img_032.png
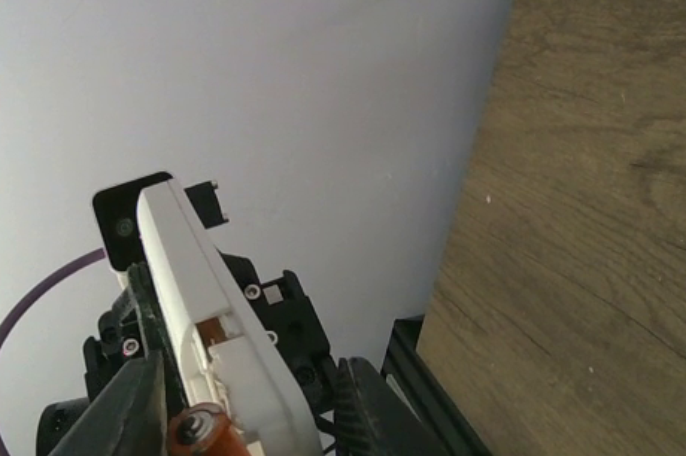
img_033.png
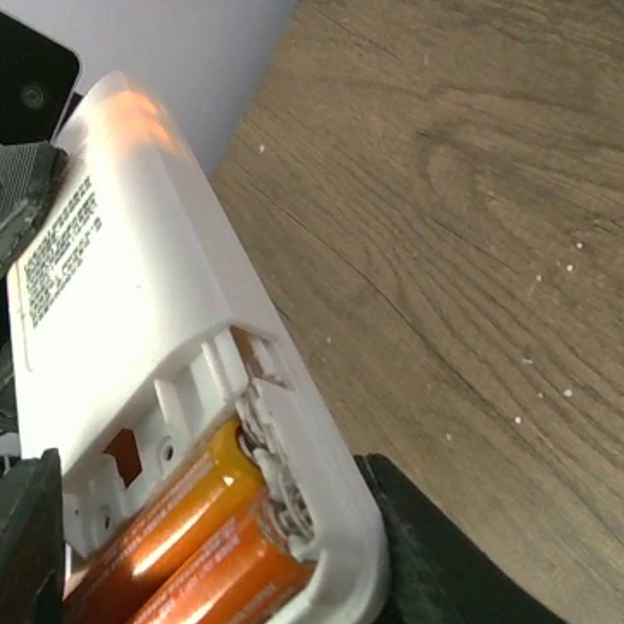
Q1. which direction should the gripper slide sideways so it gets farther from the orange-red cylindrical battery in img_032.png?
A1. right

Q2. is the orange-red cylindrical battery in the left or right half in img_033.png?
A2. left

